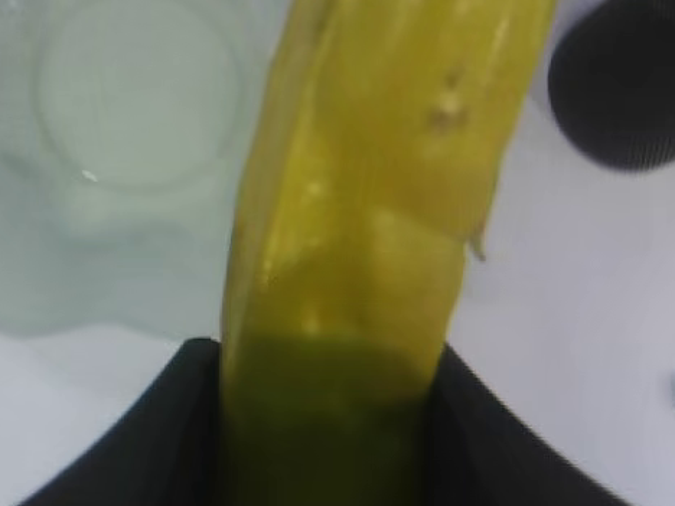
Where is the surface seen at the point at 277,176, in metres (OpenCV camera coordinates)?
(-0.008, -0.010, 0.094)

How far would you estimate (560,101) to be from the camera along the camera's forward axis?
1.141 ft

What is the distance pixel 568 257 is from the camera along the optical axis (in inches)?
13.72

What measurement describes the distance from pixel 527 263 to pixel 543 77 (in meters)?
0.094

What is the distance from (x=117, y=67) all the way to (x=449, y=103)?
0.261 meters

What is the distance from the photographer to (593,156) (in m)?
0.350

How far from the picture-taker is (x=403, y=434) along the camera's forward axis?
0.103 m

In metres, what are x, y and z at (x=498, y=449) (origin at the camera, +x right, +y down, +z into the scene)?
(0.019, 0.023, 0.086)

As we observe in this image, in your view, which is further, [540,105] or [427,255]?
[540,105]

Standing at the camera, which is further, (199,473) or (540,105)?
(540,105)

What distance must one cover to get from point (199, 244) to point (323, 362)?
228 millimetres

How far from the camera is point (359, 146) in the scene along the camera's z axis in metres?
0.090

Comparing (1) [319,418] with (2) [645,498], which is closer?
(1) [319,418]

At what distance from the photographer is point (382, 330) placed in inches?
3.83

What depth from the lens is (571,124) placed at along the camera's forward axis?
0.345 m

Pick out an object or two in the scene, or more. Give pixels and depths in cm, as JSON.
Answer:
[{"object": "banana", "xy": [395, 127], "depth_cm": 9.0}, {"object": "plate", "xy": [15, 170], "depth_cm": 30.3}]

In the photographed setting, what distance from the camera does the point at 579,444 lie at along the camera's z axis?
13.42 inches

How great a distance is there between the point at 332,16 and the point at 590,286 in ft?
0.954
